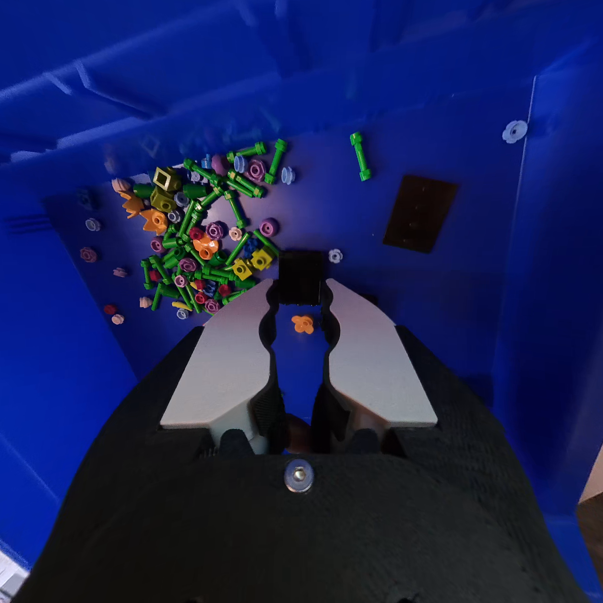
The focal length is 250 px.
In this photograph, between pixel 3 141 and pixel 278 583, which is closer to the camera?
pixel 278 583

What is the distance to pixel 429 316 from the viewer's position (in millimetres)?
142

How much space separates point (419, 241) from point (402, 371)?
0.249ft

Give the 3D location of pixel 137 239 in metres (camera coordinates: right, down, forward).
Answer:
(-0.101, -0.038, 0.156)

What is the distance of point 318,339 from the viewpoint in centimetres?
16.3

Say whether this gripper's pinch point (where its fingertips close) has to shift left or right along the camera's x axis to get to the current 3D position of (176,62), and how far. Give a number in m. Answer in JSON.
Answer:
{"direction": "left", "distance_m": 0.028}

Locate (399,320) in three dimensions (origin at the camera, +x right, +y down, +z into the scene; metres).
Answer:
(0.057, 0.011, 0.147)

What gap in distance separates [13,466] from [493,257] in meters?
0.281

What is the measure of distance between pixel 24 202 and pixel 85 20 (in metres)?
0.158

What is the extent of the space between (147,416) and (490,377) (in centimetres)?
17.4

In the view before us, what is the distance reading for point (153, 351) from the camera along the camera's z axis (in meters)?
0.195

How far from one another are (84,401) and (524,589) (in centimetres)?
23.2

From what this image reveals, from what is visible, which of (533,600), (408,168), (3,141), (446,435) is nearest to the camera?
(533,600)

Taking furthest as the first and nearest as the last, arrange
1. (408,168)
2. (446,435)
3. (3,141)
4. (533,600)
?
1. (408,168)
2. (3,141)
3. (446,435)
4. (533,600)

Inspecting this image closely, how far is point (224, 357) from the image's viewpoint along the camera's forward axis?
0.264ft

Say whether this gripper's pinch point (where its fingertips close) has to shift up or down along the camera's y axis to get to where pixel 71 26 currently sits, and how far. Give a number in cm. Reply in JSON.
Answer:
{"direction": "up", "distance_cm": 4.0}

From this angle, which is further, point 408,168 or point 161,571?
point 408,168

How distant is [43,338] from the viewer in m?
0.157

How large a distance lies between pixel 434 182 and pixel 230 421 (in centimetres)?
12.4

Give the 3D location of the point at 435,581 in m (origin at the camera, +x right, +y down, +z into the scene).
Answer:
(0.020, 0.041, 0.038)

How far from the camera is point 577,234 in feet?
0.289

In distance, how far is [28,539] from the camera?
14.5cm

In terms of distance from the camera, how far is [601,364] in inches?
3.50

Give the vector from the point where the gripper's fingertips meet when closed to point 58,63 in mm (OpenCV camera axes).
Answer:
(-50, -40, -90)

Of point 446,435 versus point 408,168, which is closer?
point 446,435

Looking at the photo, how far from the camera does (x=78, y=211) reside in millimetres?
155

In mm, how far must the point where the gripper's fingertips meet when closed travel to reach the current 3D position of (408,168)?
76
